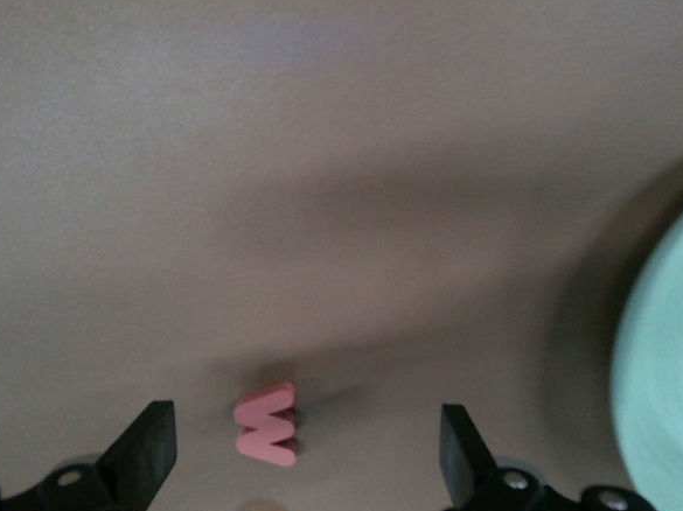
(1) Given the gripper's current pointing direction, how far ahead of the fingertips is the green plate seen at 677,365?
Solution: 2.1 centimeters.
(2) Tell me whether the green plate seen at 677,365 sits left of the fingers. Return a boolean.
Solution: False
